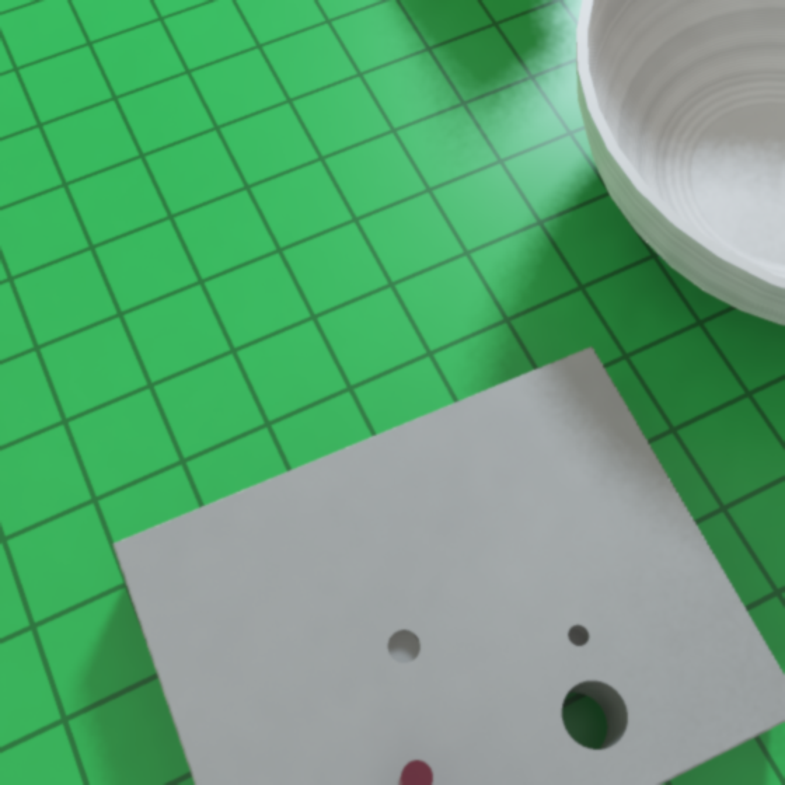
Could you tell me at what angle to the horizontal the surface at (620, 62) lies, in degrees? 58
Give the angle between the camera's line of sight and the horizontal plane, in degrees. 66
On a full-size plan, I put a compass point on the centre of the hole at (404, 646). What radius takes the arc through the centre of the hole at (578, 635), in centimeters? 5
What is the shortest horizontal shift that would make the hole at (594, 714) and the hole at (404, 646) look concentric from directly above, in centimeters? 5
